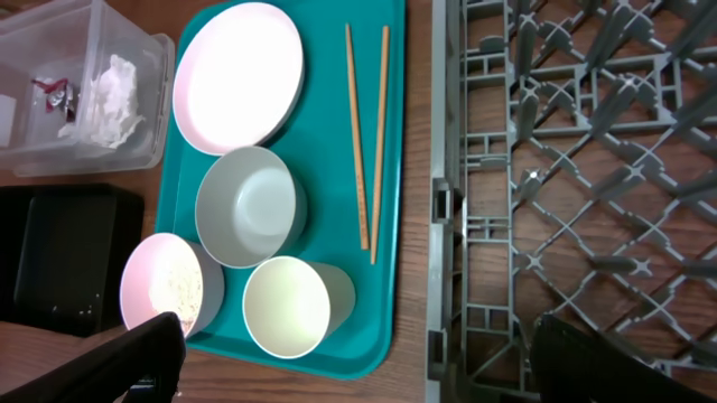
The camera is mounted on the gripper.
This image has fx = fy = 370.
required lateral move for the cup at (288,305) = left
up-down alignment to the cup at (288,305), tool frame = 0.125 m down
